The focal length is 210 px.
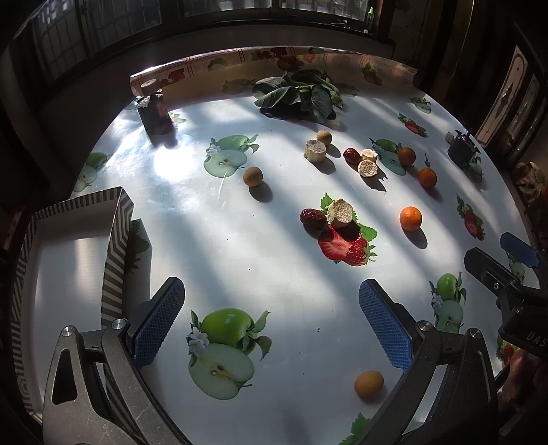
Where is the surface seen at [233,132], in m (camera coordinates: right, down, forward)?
(-0.062, -0.148, 0.316)

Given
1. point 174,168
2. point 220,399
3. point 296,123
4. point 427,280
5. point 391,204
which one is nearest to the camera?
point 220,399

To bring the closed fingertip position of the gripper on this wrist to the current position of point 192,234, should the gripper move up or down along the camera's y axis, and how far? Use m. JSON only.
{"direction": "up", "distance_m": 0.023}

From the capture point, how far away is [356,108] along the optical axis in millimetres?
377

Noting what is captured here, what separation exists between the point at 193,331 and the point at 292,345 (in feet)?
0.305

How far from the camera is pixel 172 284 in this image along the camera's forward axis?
0.100 m

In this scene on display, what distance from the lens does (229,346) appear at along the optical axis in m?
0.166

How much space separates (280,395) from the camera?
142 mm

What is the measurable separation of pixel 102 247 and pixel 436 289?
1.364 feet

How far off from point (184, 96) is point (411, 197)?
50.9 cm

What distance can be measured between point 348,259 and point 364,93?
463mm

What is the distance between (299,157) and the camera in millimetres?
285

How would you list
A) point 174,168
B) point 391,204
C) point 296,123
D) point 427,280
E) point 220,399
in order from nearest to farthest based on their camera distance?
point 220,399 → point 427,280 → point 391,204 → point 174,168 → point 296,123

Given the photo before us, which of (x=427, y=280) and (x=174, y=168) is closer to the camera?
(x=427, y=280)

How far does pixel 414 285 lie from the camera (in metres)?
0.194

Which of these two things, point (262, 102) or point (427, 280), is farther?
point (262, 102)

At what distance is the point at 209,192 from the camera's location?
25.3cm

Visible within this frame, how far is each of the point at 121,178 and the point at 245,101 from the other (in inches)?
10.91

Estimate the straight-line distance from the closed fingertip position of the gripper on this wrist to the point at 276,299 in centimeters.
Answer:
7.0

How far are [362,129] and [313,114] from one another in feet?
0.316

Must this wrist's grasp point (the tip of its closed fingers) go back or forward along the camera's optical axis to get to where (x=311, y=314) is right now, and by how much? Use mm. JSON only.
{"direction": "forward", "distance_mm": 53}

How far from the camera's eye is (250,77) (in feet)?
1.438

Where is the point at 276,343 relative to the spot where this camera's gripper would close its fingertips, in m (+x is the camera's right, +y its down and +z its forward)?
(0.005, 0.074, 0.039)

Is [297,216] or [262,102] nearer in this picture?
[297,216]

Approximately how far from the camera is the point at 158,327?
7.7 cm

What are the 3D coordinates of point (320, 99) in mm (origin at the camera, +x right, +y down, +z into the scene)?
(89, -224, 328)

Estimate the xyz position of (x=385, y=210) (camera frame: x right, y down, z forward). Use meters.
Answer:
(0.148, -0.017, 0.245)
